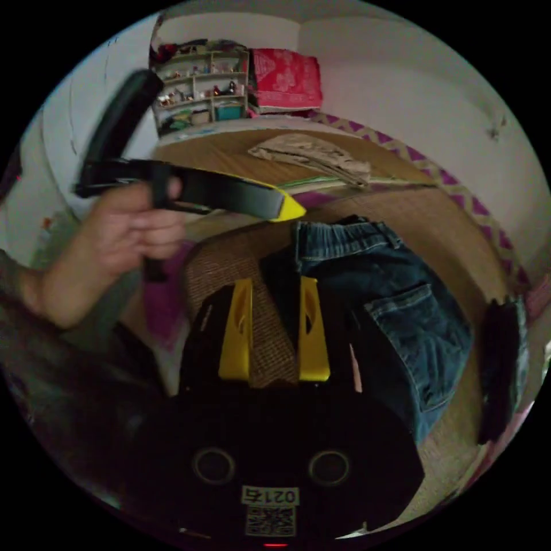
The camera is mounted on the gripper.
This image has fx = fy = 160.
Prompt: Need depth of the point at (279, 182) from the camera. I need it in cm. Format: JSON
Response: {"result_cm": 45.0}

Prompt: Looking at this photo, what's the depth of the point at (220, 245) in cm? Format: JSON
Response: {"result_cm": 32.4}

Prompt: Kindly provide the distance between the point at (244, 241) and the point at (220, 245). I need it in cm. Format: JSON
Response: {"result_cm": 5.0}

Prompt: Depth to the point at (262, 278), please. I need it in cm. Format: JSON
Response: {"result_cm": 29.4}

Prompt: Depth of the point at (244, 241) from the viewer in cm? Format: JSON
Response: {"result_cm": 33.3}

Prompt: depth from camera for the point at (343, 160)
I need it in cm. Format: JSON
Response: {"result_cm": 56.0}

